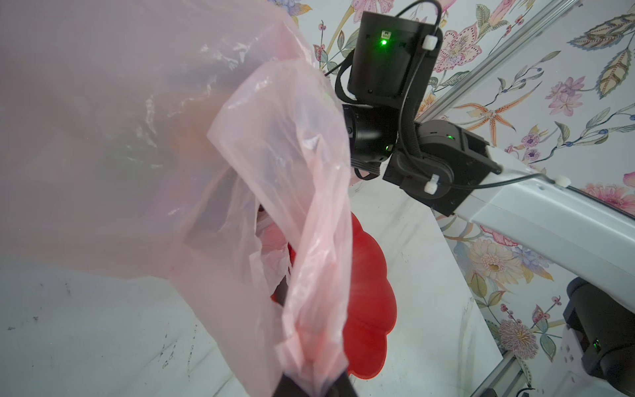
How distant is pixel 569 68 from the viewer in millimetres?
590

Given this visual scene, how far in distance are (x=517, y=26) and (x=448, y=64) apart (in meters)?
0.189

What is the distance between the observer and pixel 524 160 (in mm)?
645

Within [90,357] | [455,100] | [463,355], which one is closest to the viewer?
[90,357]

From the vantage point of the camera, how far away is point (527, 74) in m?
0.657

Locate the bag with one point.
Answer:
(137,137)

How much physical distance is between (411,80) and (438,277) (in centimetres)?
56.7

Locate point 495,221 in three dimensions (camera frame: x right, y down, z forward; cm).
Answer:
(16.2, 2.4, 19.8)

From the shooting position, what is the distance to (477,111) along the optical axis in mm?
751

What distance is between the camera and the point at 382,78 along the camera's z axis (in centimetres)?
18.2

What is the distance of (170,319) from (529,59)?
1.024 meters

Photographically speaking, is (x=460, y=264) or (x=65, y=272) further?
(x=460, y=264)

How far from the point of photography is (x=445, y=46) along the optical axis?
65.8 cm

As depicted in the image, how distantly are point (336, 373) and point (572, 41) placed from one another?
3.136 ft

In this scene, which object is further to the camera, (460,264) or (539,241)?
(460,264)

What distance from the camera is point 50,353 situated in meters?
0.192

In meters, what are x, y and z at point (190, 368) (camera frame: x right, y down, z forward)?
(-0.132, 0.176, 0.238)

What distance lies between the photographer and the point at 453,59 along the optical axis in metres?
0.698
